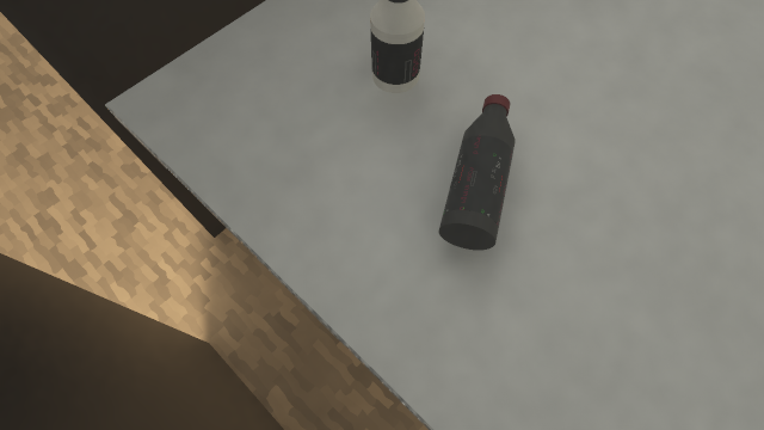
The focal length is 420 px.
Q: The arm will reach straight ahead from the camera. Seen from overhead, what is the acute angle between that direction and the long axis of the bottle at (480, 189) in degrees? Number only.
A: 17
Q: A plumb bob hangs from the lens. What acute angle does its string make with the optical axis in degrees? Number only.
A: 26
